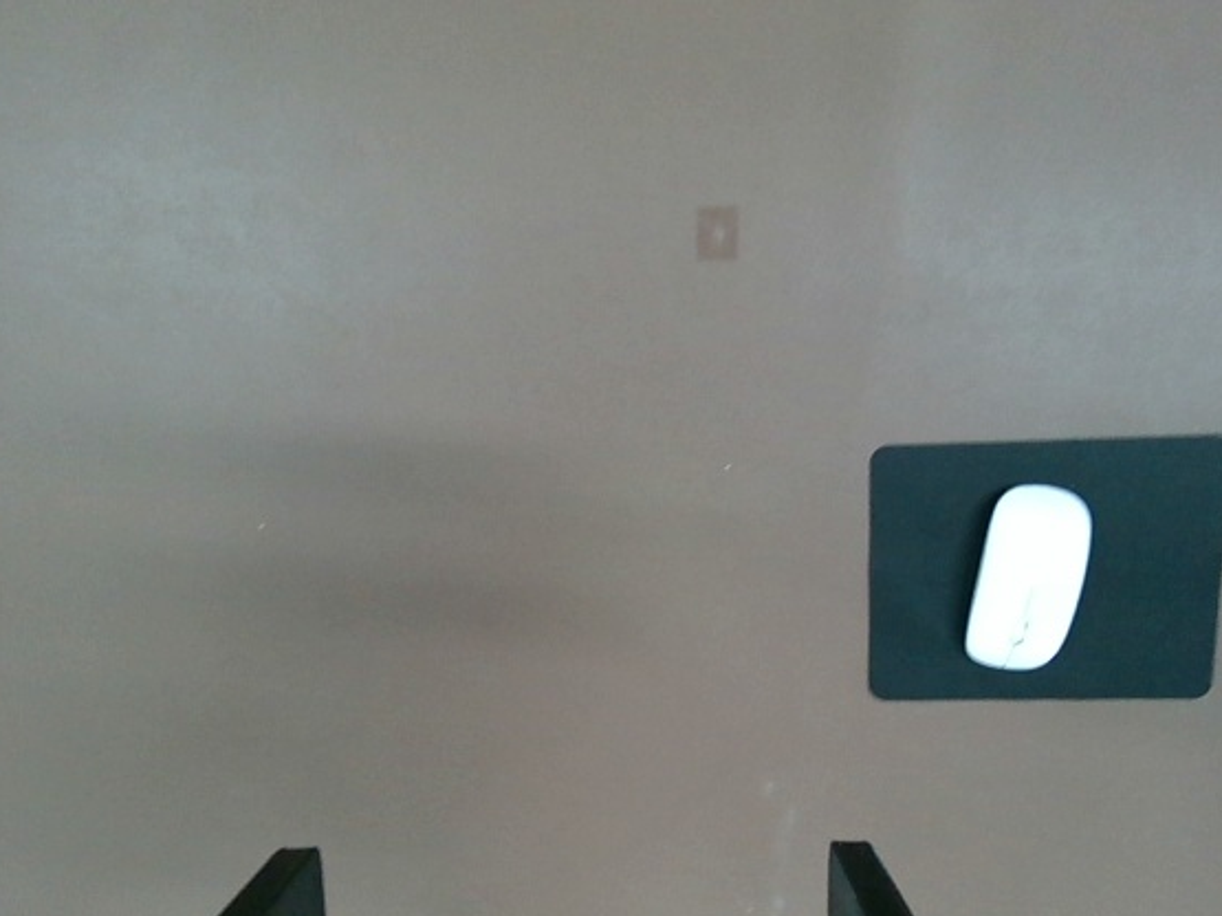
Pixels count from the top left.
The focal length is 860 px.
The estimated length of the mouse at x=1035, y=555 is 11.2 centimeters.
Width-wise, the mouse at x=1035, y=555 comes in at 5.9 centimeters.
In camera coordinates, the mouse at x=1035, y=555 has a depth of 49.2 centimeters.
